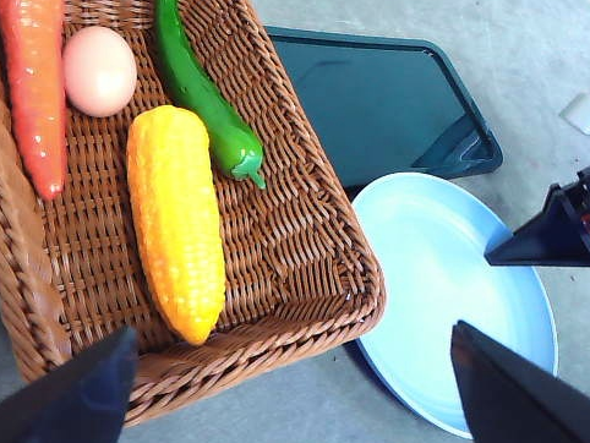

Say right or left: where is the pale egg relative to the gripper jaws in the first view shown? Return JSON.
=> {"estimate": "left"}
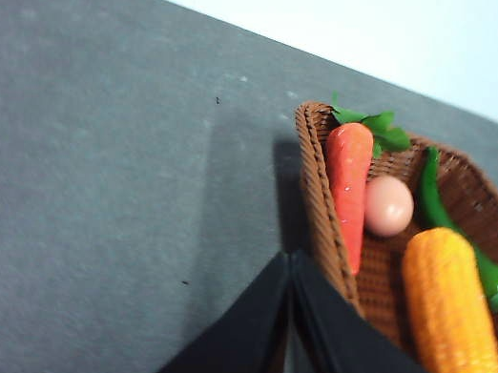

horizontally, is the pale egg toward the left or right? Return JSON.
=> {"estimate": "right"}
